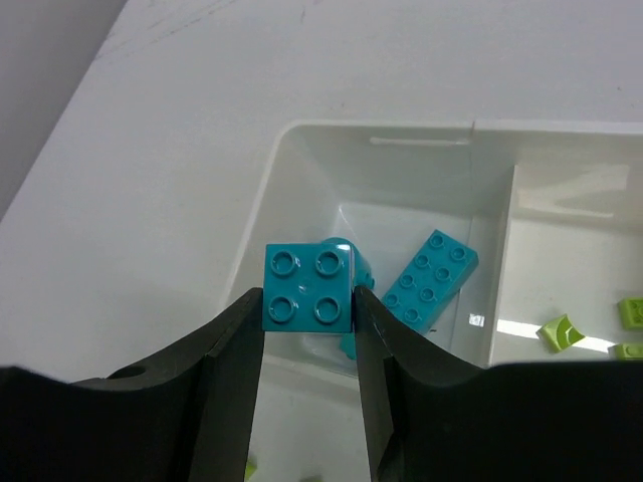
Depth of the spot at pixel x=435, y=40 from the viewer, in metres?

Somewhere near 0.344 metres.

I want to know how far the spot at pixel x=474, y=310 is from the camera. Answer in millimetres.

Depth: 253 millimetres.

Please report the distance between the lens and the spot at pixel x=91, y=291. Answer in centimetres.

37.2 centimetres or so.

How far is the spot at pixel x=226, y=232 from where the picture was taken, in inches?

About 13.5 inches from the camera.

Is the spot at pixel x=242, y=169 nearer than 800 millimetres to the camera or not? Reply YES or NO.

YES

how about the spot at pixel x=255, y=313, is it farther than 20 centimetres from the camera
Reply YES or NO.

NO

